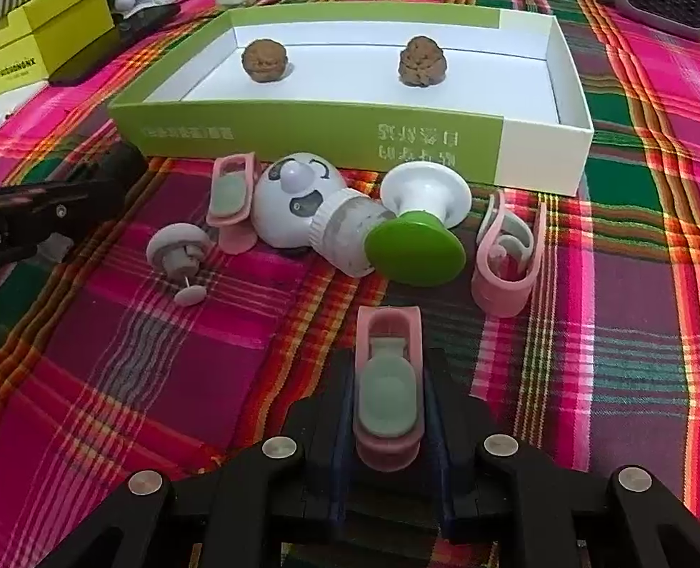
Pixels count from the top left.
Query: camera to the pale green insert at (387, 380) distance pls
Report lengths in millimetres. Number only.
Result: 108
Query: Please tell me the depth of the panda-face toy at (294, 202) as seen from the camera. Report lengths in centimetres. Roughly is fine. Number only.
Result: 16
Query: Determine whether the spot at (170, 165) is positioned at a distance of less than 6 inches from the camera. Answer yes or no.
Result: no
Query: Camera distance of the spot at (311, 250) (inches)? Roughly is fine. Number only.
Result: 7
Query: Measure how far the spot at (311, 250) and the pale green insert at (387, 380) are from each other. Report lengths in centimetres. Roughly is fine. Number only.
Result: 8
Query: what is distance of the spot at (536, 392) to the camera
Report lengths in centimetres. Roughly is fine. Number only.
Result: 13
